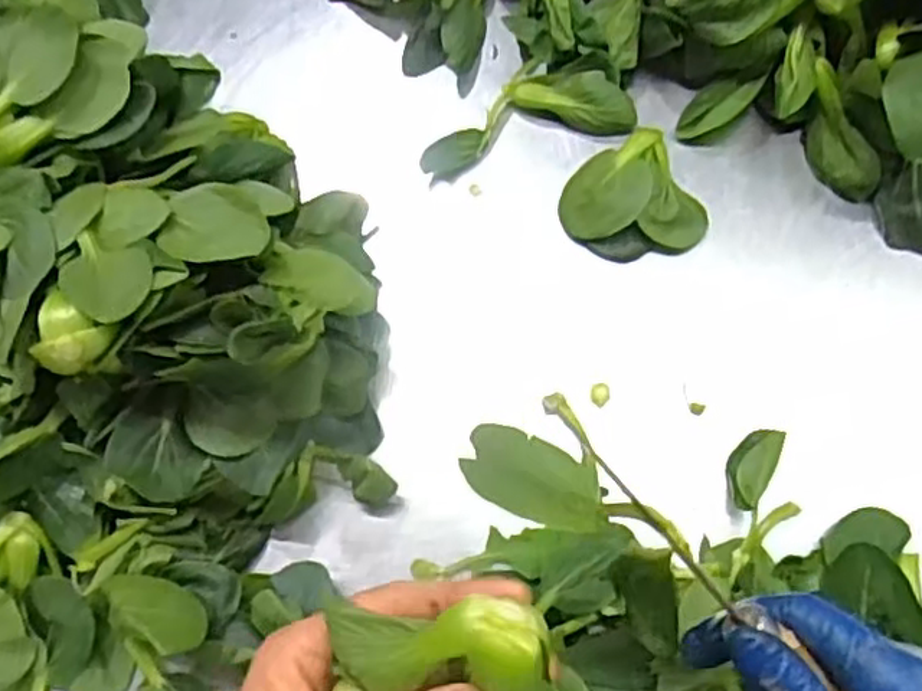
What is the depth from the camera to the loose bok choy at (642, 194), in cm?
47.2
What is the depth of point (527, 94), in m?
0.479
